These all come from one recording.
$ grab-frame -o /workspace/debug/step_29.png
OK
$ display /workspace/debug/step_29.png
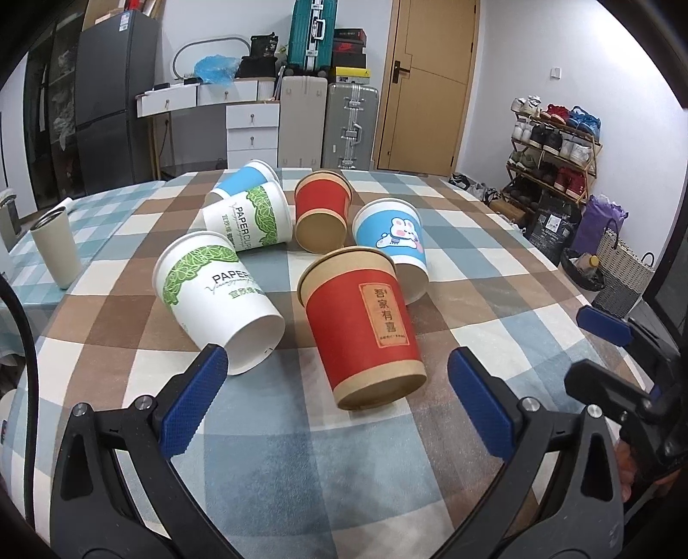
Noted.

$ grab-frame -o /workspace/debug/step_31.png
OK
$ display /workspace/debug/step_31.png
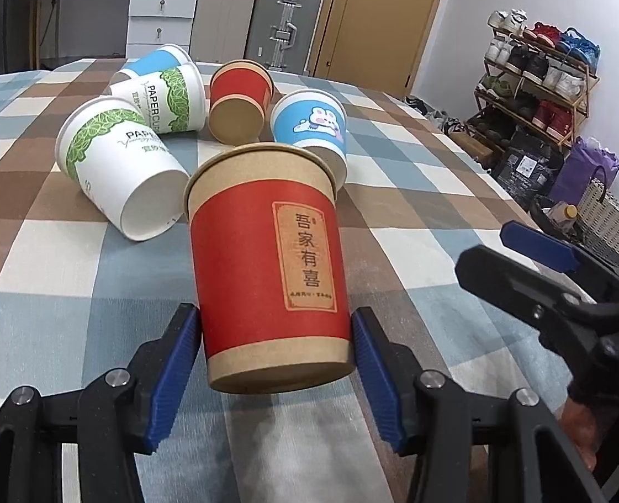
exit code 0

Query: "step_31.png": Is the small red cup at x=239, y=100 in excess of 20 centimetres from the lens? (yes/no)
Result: Yes.
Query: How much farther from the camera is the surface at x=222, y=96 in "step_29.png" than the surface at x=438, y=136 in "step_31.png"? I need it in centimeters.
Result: 75.3 centimetres.
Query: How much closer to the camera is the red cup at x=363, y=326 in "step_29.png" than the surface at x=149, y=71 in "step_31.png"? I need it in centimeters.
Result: 17.7 centimetres.
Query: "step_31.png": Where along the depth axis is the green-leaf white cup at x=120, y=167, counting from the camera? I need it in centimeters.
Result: 18.6 centimetres.
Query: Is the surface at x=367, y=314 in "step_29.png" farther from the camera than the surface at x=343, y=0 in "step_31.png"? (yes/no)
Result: No.
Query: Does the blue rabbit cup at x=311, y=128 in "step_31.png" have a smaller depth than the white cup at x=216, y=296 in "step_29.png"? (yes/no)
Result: No.
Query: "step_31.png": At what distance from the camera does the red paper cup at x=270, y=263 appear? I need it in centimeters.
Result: 11.3 centimetres.
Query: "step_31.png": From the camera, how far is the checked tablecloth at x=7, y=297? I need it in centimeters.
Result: 14.9 centimetres.
